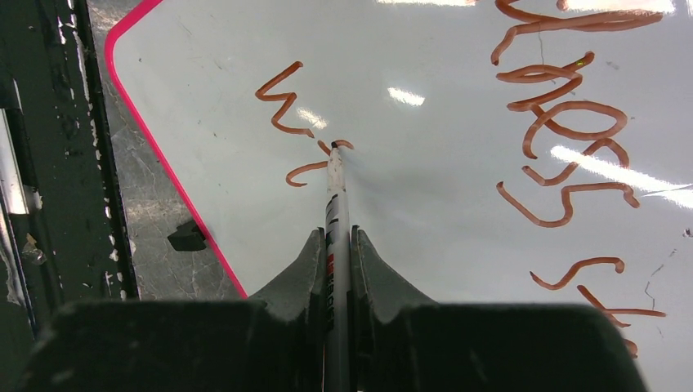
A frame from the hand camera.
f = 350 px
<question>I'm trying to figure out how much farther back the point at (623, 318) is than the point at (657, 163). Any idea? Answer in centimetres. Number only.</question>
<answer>3.3</answer>
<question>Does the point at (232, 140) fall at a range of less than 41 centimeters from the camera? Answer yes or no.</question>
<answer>Yes</answer>
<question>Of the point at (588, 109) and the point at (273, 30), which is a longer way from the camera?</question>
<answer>point at (273, 30)</answer>
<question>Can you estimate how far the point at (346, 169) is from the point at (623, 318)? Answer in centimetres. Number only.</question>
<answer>15.1</answer>
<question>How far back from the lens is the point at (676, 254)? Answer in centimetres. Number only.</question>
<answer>14.5</answer>
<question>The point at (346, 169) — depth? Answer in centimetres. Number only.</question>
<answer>18.3</answer>
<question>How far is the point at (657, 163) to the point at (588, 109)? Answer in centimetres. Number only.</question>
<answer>3.3</answer>
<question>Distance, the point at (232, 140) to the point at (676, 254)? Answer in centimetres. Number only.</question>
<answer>21.7</answer>
